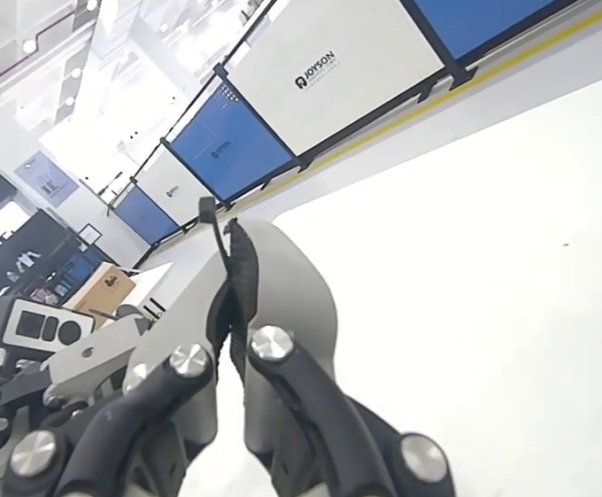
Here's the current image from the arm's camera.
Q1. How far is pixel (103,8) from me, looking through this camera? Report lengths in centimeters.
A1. About 533.3 centimeters from the camera.

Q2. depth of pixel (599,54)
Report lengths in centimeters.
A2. Looks like 173.0 centimeters.

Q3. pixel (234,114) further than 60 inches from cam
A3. yep

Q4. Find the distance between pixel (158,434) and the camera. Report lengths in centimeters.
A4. Roughly 7.2 centimeters from the viewpoint.

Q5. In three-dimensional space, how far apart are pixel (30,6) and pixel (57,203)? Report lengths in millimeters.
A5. I'd say 2491 millimeters.

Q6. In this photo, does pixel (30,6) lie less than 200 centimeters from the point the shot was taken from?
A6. nope

